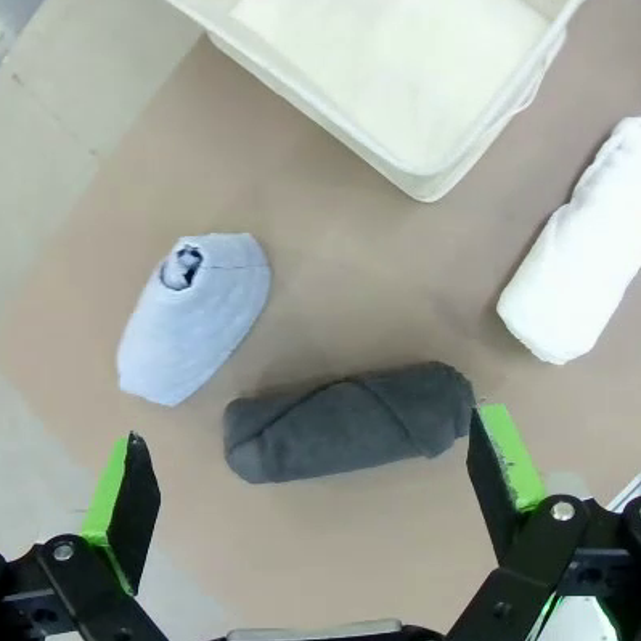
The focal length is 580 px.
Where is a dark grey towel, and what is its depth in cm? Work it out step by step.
Location: (379, 418)
Edges: (225, 446), (472, 403)
Span in the image = sqrt((472 - 225)**2 + (446 - 403)**2) = 251 px
True span ~ 20.5 cm
Distance = focal length * true span / span in the image = 580 * 20.5 / 251 = 47.4 cm
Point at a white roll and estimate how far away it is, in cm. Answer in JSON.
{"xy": [590, 253], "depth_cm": 38.2}
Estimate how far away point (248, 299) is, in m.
0.482
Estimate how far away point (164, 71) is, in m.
1.516
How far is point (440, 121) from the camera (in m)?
0.476
